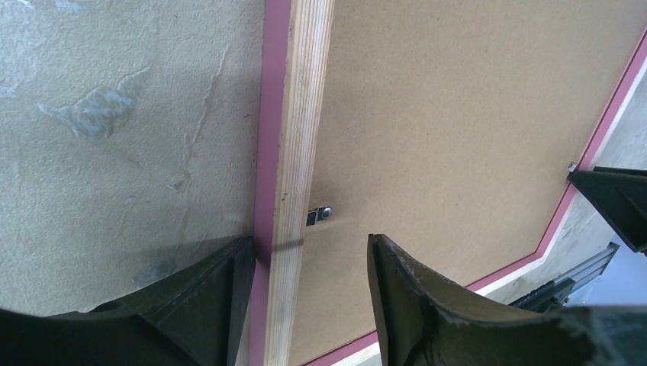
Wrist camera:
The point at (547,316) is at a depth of 38 mm.
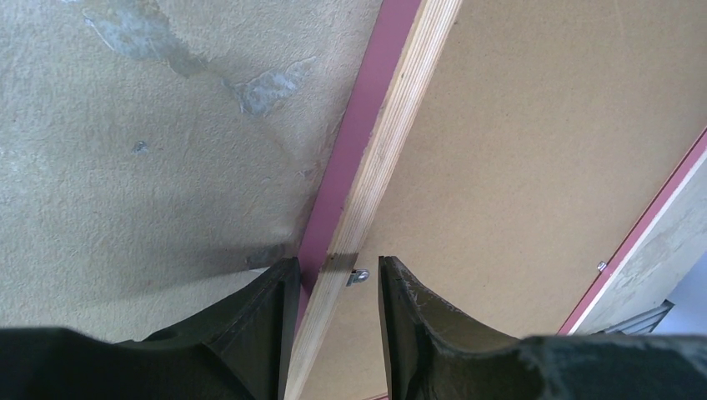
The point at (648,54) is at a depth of 211 mm.
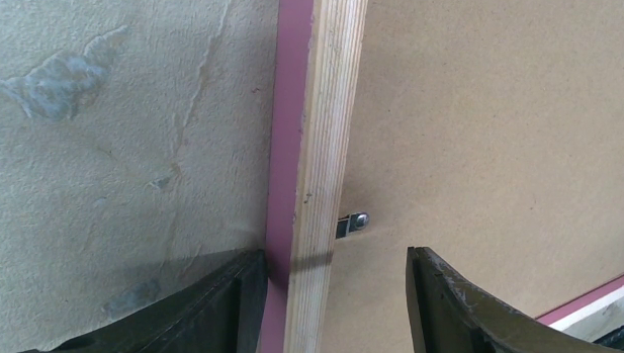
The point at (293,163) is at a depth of 125 mm.
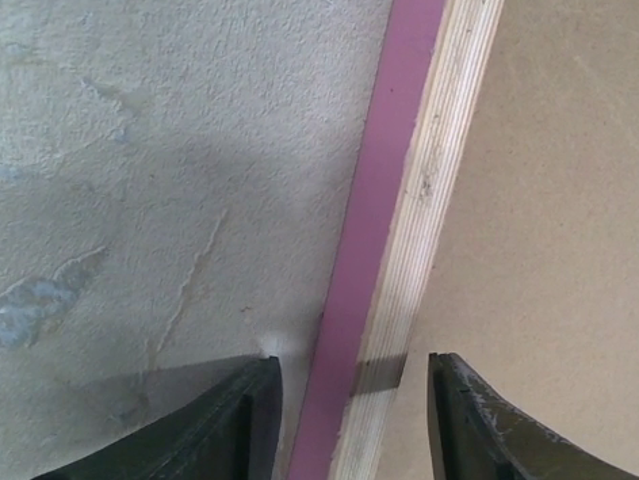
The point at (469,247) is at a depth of 163 mm.
